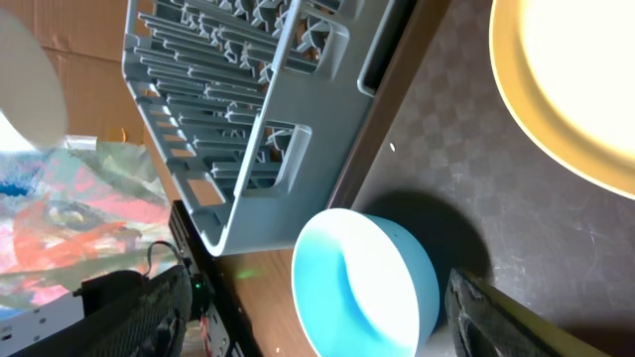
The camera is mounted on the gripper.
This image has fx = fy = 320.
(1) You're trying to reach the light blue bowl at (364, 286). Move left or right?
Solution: Right, no doubt.
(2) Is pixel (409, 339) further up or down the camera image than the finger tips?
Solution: In the camera image, pixel (409, 339) appears further down.
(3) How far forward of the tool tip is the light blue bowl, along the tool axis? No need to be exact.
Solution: Something like 13cm.
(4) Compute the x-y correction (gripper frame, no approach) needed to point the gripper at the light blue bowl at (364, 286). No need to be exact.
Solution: The in-plane displacement from the gripper axis to the light blue bowl at (364, 286) amounts to 4cm to the right and 12cm down.
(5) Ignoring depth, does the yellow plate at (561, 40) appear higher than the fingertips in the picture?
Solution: Yes.
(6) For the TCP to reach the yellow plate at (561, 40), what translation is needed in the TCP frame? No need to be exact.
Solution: It needs 13cm to the right, 7cm up and 11cm forward.
